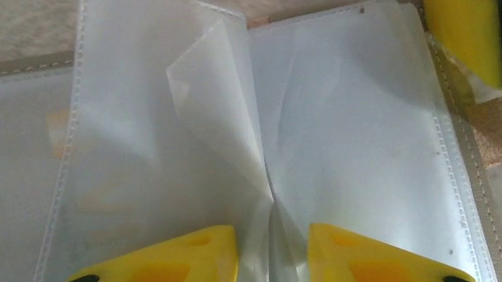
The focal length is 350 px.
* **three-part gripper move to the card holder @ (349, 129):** Right 23 mm; up 23 mm; forward 21 mm
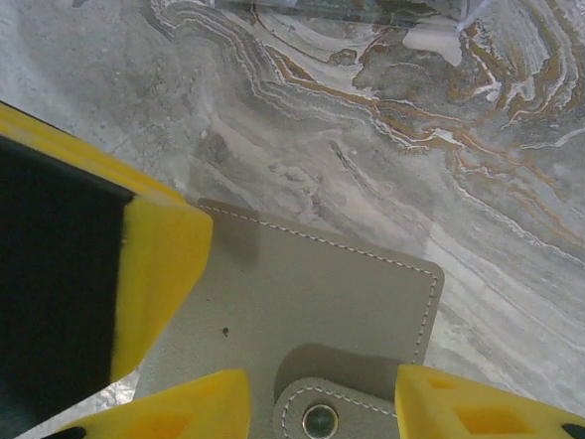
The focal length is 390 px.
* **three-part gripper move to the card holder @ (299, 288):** Left 7 mm; up 3 mm; forward 38 mm
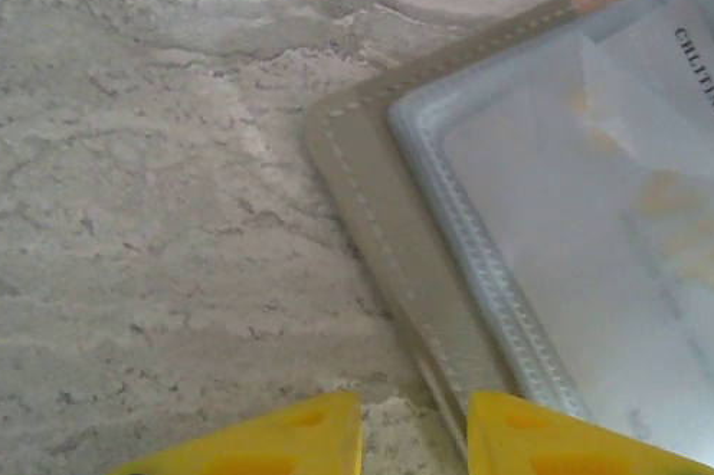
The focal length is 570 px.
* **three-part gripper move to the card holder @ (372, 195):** Left 7 mm; up 31 mm; forward 22 mm
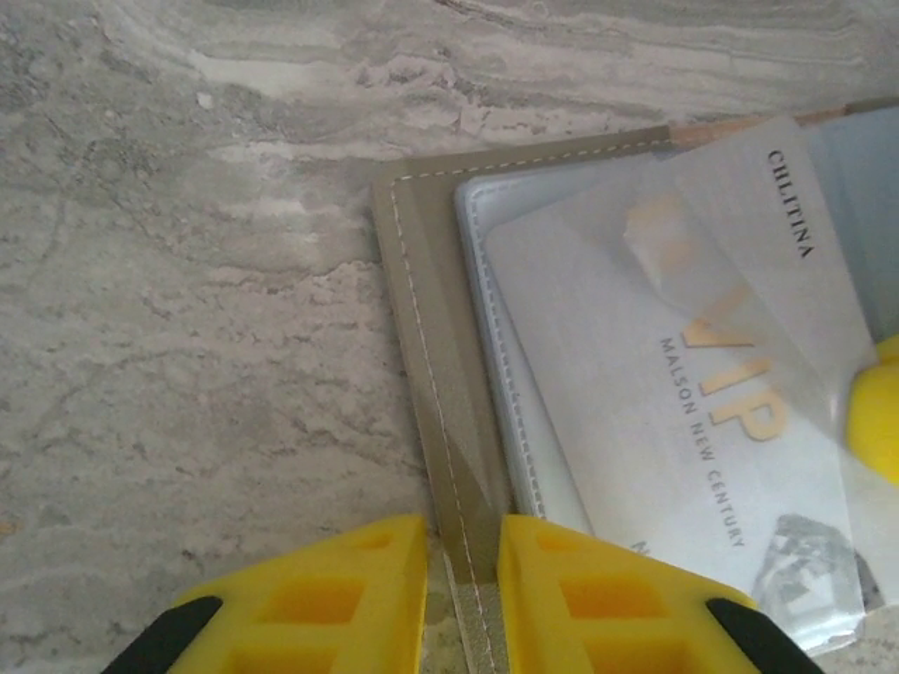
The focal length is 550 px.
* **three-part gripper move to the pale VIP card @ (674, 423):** Right 36 mm; up 18 mm; forward 11 mm
